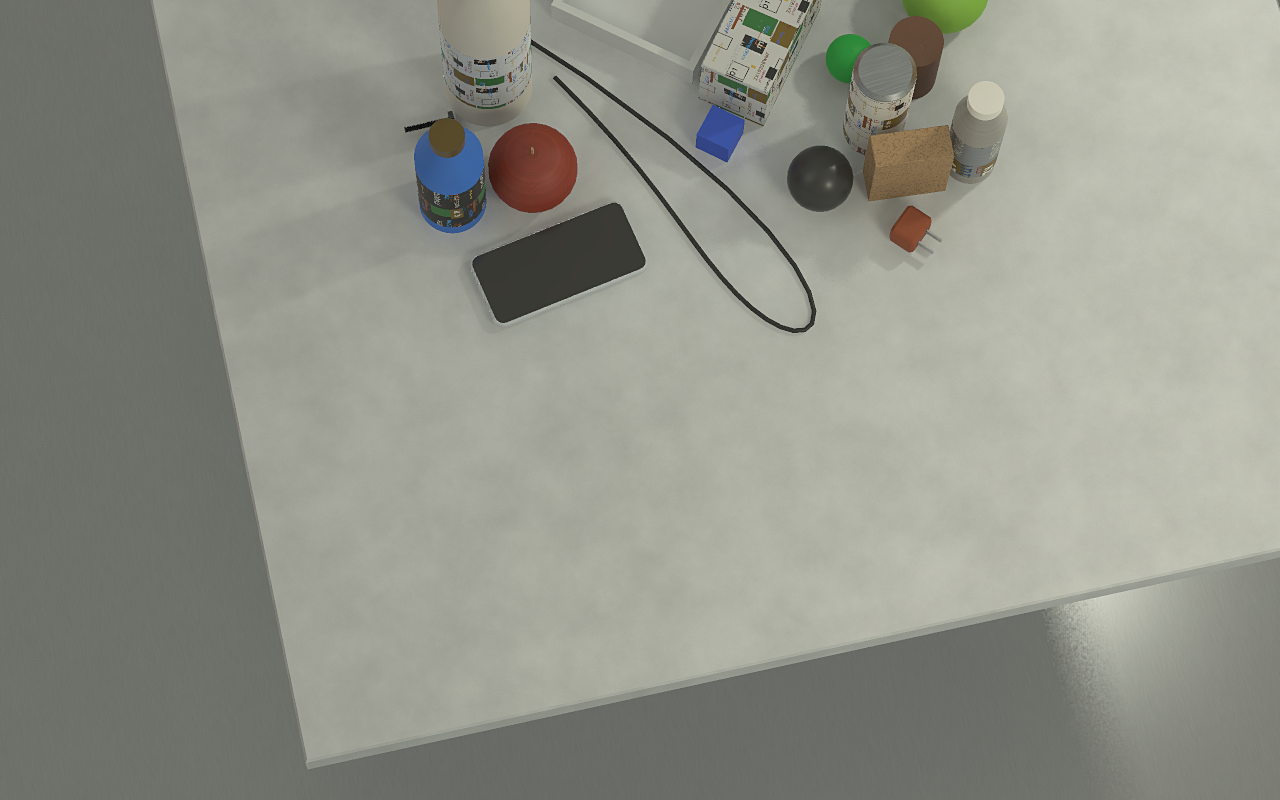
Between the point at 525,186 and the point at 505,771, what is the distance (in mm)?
992

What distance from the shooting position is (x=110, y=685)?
396.9 centimetres

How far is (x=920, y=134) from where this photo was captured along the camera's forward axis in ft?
10.29

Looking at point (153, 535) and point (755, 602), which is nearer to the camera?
point (755, 602)

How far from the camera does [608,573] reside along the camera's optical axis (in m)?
3.10

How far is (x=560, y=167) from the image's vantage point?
3.14 meters

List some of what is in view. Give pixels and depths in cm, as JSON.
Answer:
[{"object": "block", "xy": [720, 133], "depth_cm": 318.8}]

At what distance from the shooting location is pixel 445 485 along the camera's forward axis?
3122 millimetres

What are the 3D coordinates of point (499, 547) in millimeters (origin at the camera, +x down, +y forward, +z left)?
(123, 3107, 117)

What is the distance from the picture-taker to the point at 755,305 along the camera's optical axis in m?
3.17

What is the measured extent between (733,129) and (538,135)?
0.17 m

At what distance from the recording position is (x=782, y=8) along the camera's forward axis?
3173 mm

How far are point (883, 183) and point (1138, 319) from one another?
0.25 m

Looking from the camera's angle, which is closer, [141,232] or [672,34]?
[672,34]

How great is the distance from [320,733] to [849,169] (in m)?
0.65

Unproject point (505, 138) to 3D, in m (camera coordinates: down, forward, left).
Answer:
(-0.221, 3.153, 0.114)

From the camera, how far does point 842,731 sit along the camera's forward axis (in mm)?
3966
